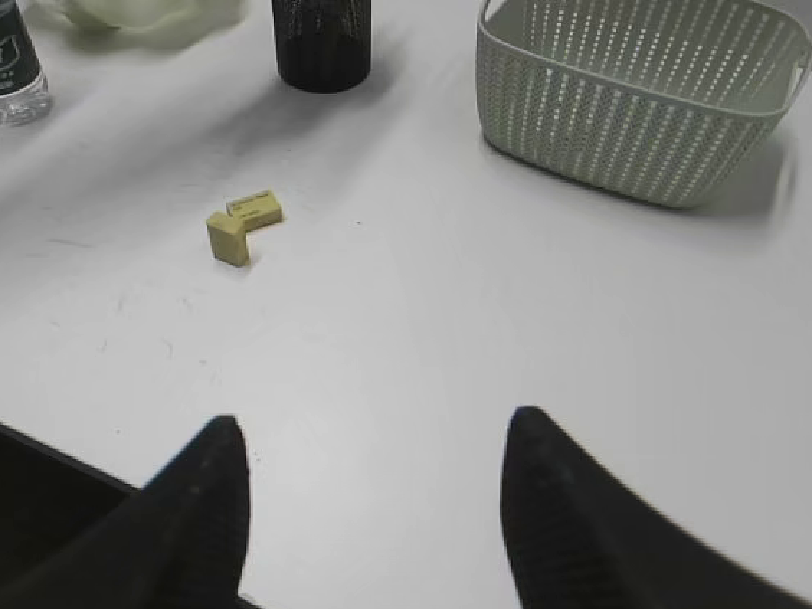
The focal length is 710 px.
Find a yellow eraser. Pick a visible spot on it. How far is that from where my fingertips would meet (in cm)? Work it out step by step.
Where the fingertips would meet: at (379, 467), depth ≈ 12.1 cm
Yellow eraser: at (228, 233), depth ≈ 42.9 cm
Ahead = object depth - fingertip depth = 42.9 - 12.1 = 30.8 cm
Right of the fingertips ≈ -9.4 cm
Down from the fingertips ≈ -7.7 cm
Straight-line distance = sqrt(ahead^2 + right^2 + down^2) = sqrt(30.8^2 + (-9.4)^2 + (-7.7)^2) = 33.1 cm
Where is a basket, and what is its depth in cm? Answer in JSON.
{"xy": [639, 100], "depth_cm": 43.0}
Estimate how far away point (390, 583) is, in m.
0.332
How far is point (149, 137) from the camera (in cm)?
52.6
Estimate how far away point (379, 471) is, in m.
0.366
